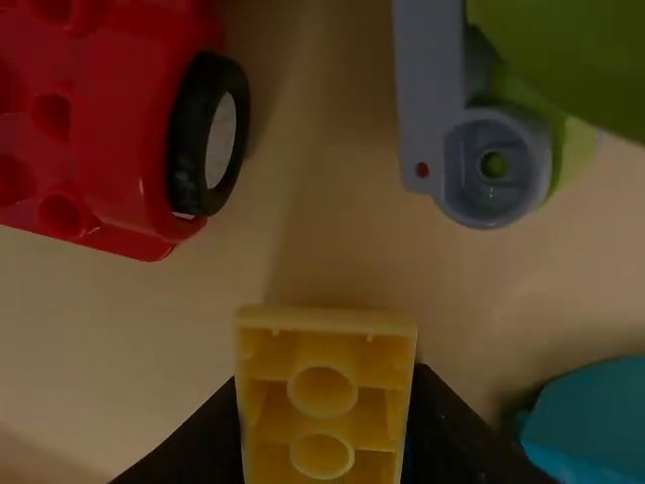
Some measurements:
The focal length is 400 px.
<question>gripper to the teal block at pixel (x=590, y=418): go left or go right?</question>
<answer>The teal block at pixel (x=590, y=418)? right.</answer>
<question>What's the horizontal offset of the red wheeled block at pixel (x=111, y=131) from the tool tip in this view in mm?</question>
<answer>I'd say 30 mm to the left.</answer>
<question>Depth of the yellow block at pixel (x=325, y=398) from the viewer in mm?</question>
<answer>Somewhere near 76 mm.</answer>
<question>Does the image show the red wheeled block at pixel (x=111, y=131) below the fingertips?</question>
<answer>No.</answer>
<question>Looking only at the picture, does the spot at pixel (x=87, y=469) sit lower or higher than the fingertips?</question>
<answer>The spot at pixel (x=87, y=469) is lower in the picture.</answer>
